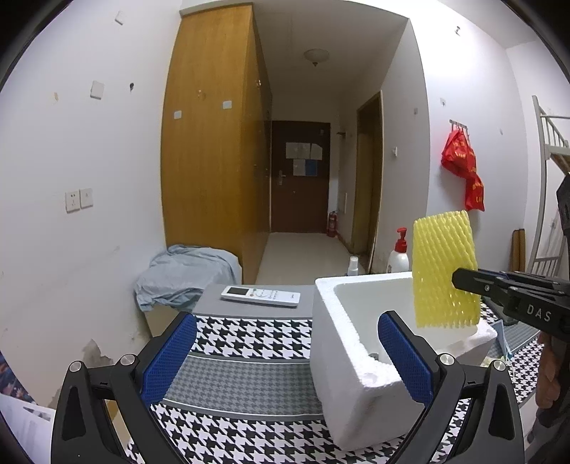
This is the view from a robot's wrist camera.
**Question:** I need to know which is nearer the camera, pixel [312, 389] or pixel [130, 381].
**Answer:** pixel [130, 381]

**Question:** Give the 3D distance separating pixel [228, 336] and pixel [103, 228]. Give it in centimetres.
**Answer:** 90.4

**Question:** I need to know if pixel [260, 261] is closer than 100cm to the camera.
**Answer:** Nope

